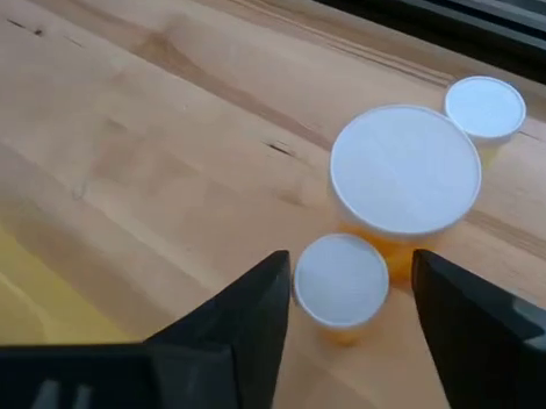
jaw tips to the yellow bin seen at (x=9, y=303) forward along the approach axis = 0.047 metres
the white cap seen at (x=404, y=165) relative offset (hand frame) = 0.014 metres to the right, 0.025 metres up, 0.015 metres forward
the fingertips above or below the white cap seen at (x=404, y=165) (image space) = below
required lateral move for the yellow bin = left
